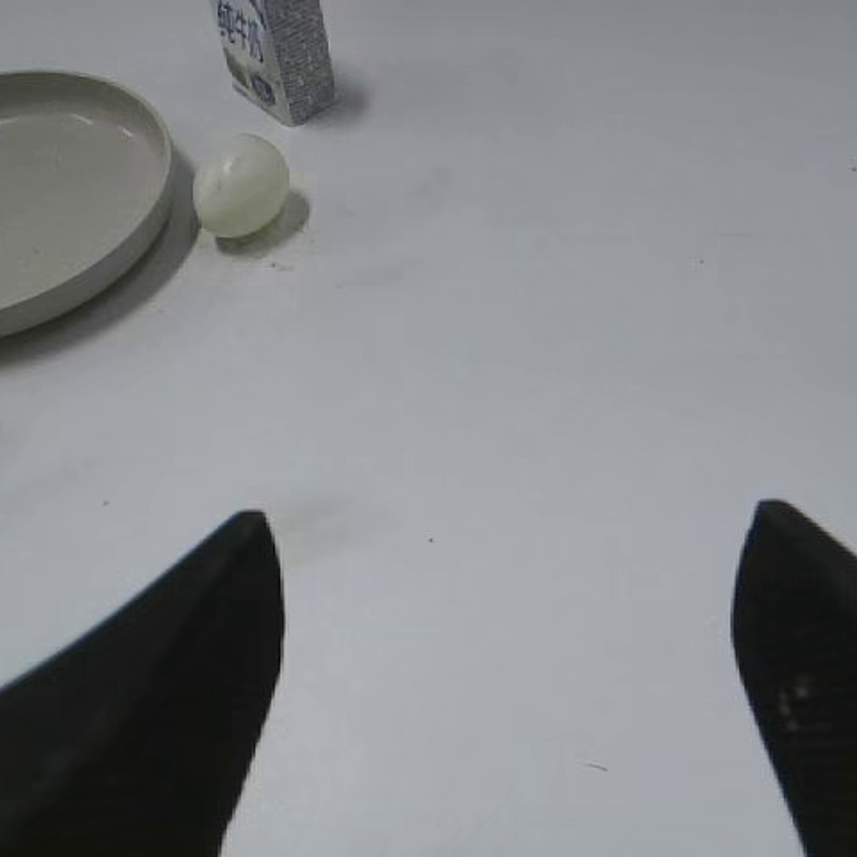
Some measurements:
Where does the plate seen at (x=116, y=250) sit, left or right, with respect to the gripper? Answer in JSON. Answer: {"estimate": "left"}
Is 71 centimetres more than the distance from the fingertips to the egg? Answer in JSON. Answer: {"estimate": true}
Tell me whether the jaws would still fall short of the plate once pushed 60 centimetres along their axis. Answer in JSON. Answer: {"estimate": false}
